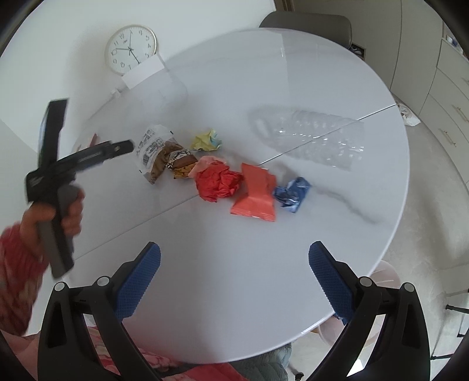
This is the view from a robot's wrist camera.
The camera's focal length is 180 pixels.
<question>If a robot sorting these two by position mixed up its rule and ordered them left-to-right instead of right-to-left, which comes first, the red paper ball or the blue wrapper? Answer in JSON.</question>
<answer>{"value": "the red paper ball"}</answer>
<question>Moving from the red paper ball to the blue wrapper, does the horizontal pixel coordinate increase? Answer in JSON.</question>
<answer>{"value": "yes"}</answer>
